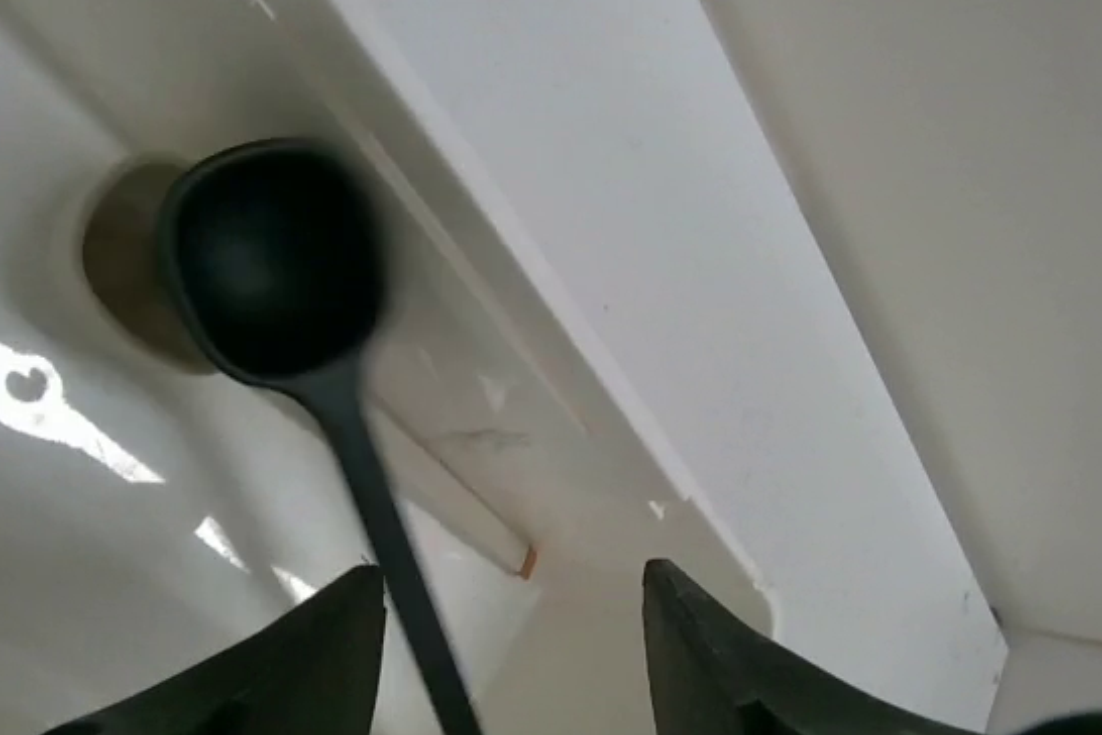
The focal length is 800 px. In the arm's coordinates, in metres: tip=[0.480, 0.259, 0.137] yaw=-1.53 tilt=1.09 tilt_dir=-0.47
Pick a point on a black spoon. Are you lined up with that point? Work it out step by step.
Black spoon: pixel (275, 273)
Spot straight below the gripper: (278, 551)
Offset right in the image ≈ -0.024 m
Offset up in the image ≈ 0.063 m
Image right, in the arm's axes = (cos(yaw), sin(yaw)) = (cos(-1.53), sin(-1.53)) = (0.041, -0.999)
Image up, in the arm's axes = (-sin(yaw), cos(yaw)) = (0.999, 0.041)
Move = offset right * image right + offset up * image up = -0.024 * (0.041, -0.999) + 0.063 * (0.999, 0.041) = (0.062, 0.027) m
New position = tip + move = (0.480, 0.259) + (0.062, 0.027) = (0.542, 0.286) m
Distance to move = sqrt(0.062^2 + 0.027^2) = 0.068 m
Lined up (within 0.02 m)? 0.068 >= 0.02, so no
